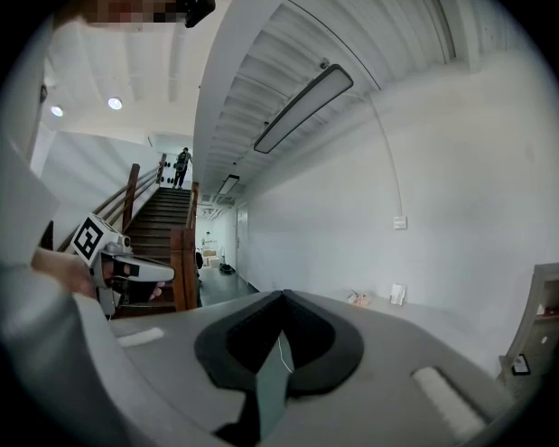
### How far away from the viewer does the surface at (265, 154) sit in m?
2.30

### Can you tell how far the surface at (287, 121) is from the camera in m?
1.09

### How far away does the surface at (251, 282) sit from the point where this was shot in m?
3.14

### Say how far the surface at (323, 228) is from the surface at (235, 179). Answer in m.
1.91

